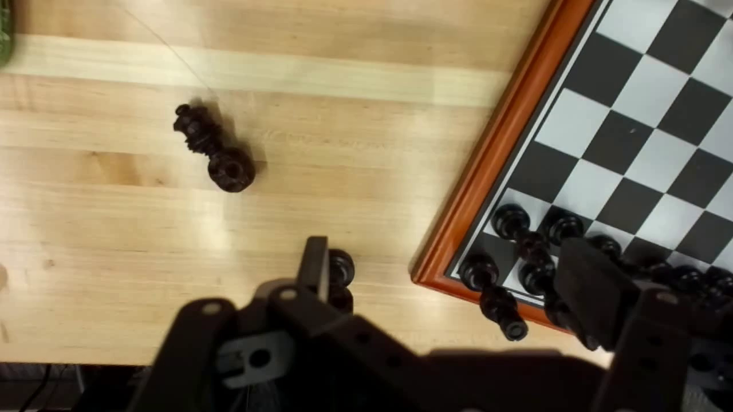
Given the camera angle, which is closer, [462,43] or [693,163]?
[462,43]

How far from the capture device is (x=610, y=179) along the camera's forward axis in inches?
12.61

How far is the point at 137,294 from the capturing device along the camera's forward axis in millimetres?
364

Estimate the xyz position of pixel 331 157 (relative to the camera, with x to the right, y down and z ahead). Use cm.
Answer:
(-2.8, -3.8, 32.4)

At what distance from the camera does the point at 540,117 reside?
29.8 centimetres

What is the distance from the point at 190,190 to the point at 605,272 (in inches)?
11.55

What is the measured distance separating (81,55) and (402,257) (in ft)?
0.920

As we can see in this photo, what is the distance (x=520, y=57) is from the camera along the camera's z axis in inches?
11.88

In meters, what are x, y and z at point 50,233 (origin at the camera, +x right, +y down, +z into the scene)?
(-0.258, 0.022, 0.342)

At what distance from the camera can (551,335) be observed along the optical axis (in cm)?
39.9

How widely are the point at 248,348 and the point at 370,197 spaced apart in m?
0.234

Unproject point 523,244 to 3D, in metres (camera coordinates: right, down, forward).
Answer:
(0.105, 0.026, 0.283)

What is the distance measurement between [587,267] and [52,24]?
1.154 ft

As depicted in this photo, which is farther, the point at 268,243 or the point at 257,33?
the point at 268,243

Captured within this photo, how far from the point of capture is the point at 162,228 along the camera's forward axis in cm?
34.2

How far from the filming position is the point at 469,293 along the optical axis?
359mm

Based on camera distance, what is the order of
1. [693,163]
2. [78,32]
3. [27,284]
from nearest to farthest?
1. [78,32]
2. [693,163]
3. [27,284]

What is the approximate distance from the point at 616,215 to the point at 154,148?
1.188 ft

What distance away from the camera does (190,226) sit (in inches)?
13.45

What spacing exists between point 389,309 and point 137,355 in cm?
23.6

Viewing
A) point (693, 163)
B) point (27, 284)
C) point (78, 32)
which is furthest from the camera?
point (27, 284)

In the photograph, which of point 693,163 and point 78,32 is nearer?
point 78,32

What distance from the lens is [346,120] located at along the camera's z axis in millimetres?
314
